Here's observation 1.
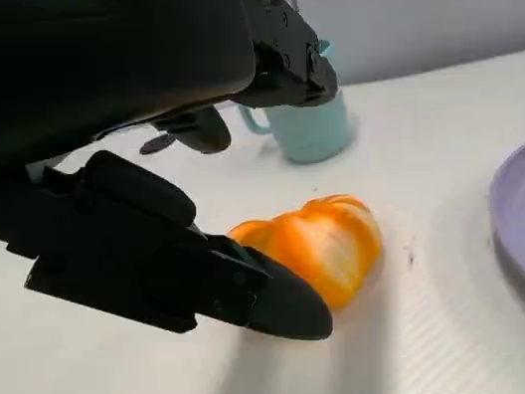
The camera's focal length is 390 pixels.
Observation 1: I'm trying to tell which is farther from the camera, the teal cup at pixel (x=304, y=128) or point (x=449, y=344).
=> The teal cup at pixel (x=304, y=128).
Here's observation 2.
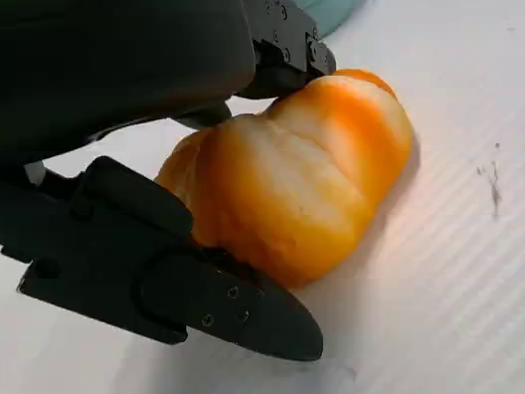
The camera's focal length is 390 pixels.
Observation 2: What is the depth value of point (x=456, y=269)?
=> 0.111 meters.
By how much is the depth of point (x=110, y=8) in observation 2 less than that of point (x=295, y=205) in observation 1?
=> 0.265 meters.
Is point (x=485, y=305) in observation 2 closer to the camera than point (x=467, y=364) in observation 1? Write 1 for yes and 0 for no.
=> 1
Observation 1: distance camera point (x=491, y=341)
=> 0.187 meters.
